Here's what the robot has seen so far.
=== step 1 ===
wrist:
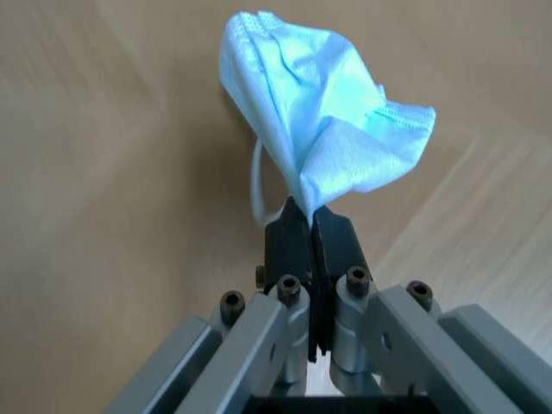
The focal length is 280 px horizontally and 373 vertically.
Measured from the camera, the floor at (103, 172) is 19 centimetres away.
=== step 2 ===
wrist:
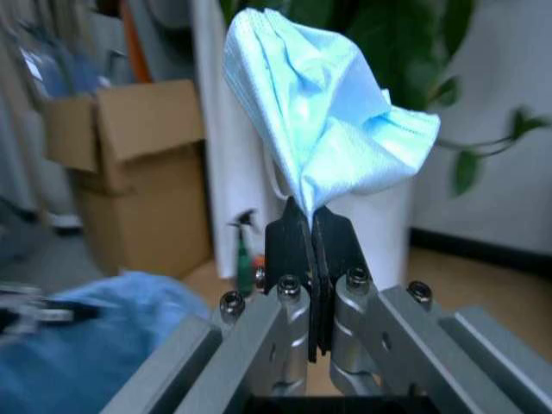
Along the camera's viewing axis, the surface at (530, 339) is 72 centimetres out.
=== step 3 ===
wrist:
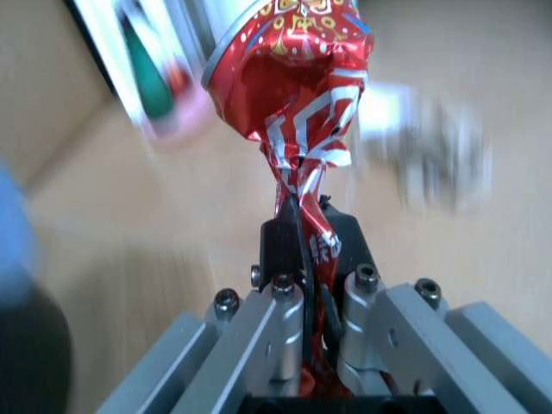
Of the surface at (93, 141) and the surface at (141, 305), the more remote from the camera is the surface at (93, 141).
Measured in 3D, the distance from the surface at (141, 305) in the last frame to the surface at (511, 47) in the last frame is 79 centimetres.
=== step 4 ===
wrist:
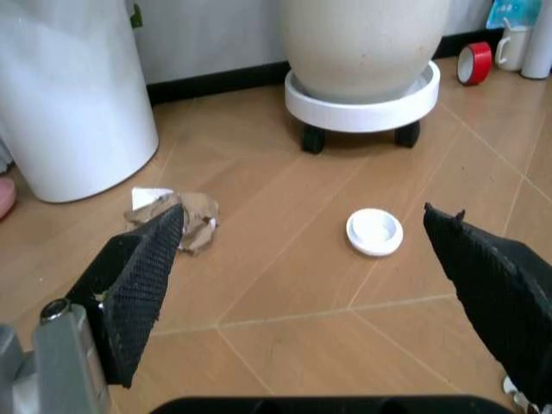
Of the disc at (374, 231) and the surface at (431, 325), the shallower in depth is the surface at (431, 325).
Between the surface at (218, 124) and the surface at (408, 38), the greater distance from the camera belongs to the surface at (218, 124).
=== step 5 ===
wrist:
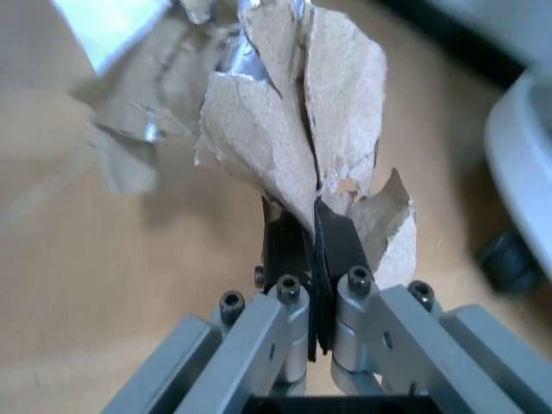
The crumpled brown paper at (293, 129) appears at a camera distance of 11 centimetres.
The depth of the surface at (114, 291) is 22 centimetres.
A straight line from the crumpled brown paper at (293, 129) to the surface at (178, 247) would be 18 centimetres long.
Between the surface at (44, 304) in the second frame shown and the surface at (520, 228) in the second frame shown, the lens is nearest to the surface at (44, 304) in the second frame shown.
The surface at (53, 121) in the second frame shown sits 98 centimetres from the camera.
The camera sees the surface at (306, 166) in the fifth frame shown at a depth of 11 centimetres.
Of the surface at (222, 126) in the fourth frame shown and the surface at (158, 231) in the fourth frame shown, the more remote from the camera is the surface at (222, 126) in the fourth frame shown.
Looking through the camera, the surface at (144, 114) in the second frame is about 90 centimetres away.
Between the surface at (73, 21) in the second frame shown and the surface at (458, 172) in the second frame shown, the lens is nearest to the surface at (458, 172) in the second frame shown.
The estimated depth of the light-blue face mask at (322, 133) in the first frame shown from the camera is 12 centimetres.
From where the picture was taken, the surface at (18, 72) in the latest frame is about 30 centimetres away.
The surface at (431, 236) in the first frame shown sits 19 centimetres from the camera.
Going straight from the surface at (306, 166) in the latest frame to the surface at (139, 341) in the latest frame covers 18 centimetres.
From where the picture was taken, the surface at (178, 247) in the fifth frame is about 26 centimetres away.
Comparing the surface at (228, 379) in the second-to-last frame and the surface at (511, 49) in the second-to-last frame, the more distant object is the surface at (511, 49) in the second-to-last frame.
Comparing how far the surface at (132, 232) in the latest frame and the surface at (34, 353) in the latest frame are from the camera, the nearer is the surface at (34, 353) in the latest frame.
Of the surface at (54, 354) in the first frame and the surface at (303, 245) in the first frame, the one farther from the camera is the surface at (54, 354) in the first frame.
